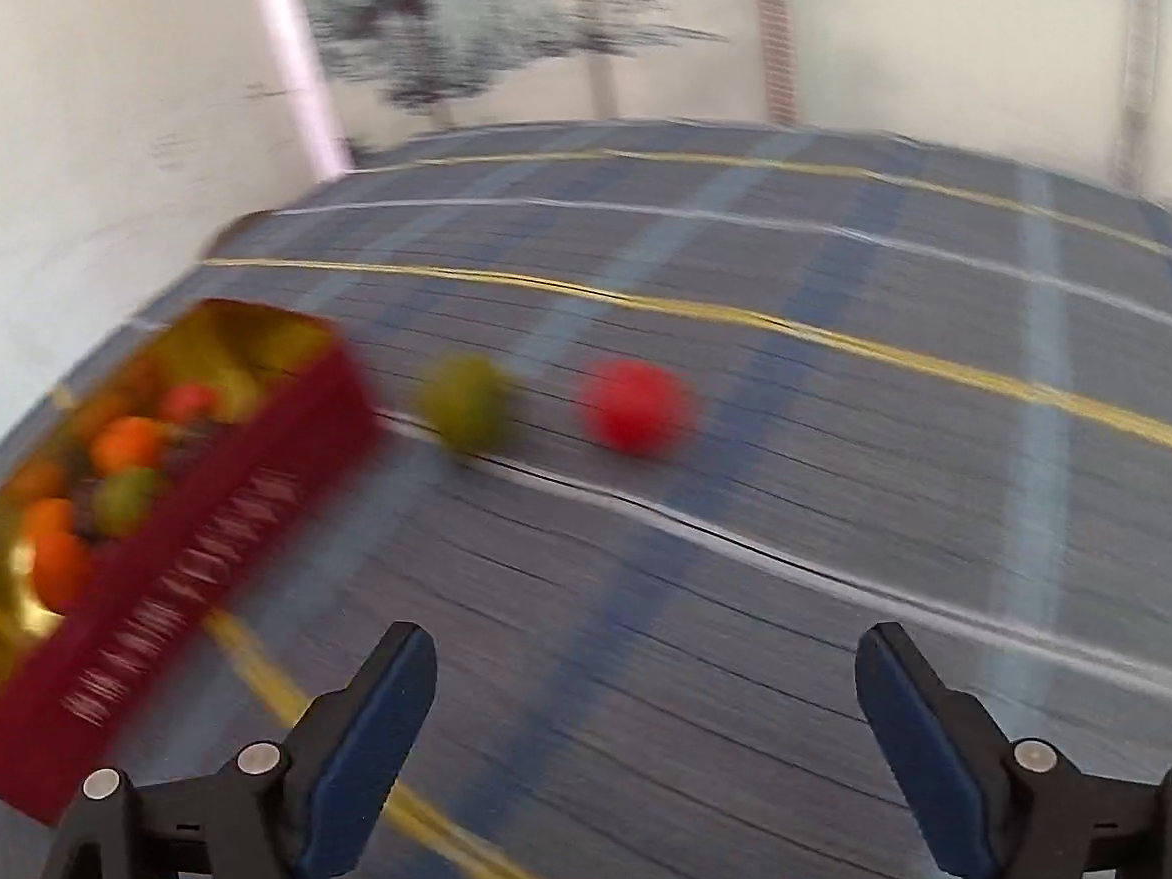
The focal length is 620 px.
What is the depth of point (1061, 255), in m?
0.280
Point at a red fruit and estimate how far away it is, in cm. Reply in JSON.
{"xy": [635, 405], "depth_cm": 19.4}
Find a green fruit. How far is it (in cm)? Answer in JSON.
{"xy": [470, 405], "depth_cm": 20.1}
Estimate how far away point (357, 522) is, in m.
0.202
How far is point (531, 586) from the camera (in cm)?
17.5
